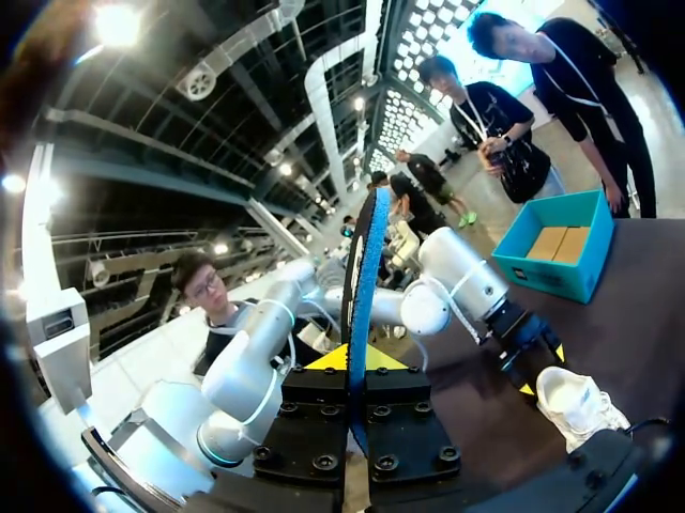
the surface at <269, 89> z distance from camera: 3.39 meters.
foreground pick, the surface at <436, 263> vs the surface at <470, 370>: The surface at <436, 263>.
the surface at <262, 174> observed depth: 5.91 meters.
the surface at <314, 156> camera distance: 6.72 meters.
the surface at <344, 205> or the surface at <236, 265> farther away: The surface at <344, 205>.
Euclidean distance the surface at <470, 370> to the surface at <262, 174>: 6.86 meters.
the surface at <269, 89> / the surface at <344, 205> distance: 4.58 meters.
